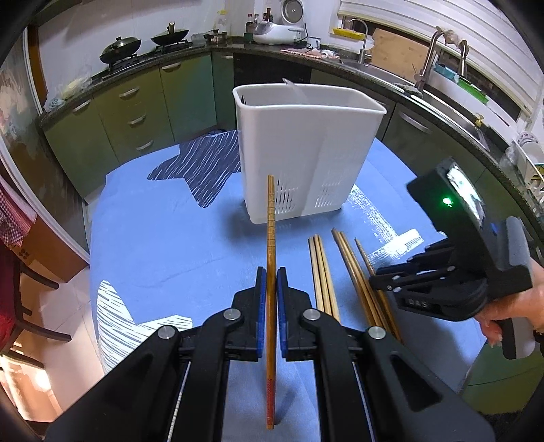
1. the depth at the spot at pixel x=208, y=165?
Around 33.7 cm.
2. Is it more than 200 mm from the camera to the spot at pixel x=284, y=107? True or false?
False.
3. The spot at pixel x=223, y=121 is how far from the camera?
Around 153.2 cm.
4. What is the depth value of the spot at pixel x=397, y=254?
Around 25.0 cm.
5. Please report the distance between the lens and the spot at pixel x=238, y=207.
Around 28.4 cm.
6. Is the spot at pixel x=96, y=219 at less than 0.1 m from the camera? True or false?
False.
